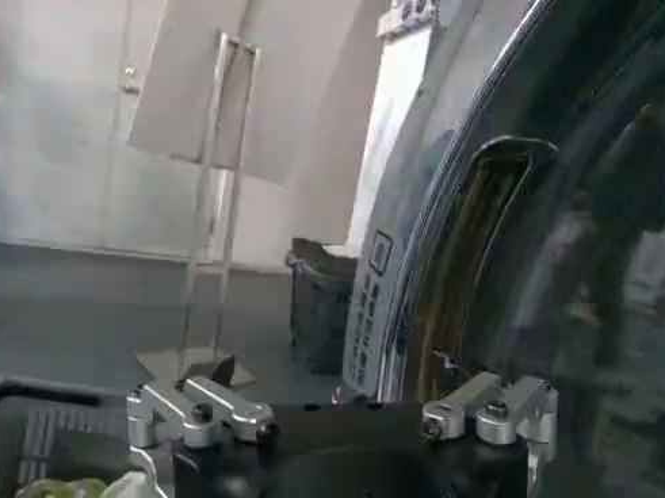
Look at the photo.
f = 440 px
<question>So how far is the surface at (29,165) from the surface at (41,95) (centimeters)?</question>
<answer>about 32.9 centimeters</answer>
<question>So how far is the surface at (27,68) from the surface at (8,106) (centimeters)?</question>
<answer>about 19.1 centimeters</answer>
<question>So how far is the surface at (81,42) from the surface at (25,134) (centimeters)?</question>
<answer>about 50.1 centimeters</answer>
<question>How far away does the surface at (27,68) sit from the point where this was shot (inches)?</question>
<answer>about 75.7 inches</answer>
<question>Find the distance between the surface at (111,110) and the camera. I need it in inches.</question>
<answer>about 82.3 inches</answer>
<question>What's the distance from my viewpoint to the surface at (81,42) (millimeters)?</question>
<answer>about 1992 millimeters</answer>
